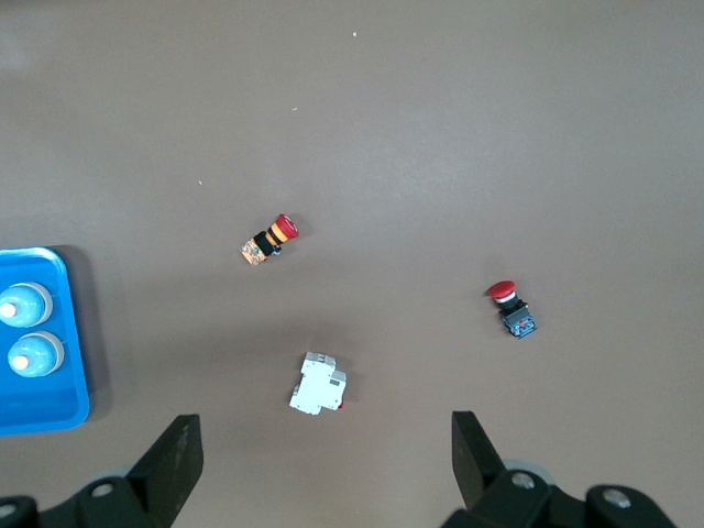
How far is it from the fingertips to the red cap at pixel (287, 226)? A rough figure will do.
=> It measures 43cm.
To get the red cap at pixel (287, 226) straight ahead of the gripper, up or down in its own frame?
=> Shift up.
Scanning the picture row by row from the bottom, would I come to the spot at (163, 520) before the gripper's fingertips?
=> Yes.
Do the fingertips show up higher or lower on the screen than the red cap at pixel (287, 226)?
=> In the shot, the fingertips appear lower than the red cap at pixel (287, 226).
